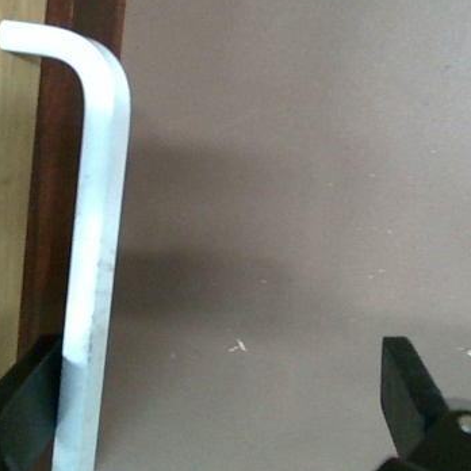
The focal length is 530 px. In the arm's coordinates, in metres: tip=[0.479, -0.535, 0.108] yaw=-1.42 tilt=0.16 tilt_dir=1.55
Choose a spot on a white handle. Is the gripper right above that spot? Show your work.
White handle: pixel (95, 64)
Where the gripper would land: (275, 266)
Error right in the picture ≈ -0.024 m
Error up in the picture ≈ 0.090 m
Picture right, in the arm's axes = (cos(yaw), sin(yaw)) = (cos(-1.42), sin(-1.42)) = (0.150, -0.989)
Picture up, in the arm's axes = (-sin(yaw), cos(yaw)) = (0.989, 0.150)
Move = error right * picture right + error up * picture up = -0.024 * (0.150, -0.989) + 0.090 * (0.989, 0.150) = (0.085, 0.037) m
New position = tip + move = (0.479, -0.535) + (0.085, 0.037) = (0.564, -0.498) m
Distance to move = sqrt(0.085^2 + 0.037^2) = 0.093 m
Lined up (within 0.02 m)? 0.093 >= 0.02, so no
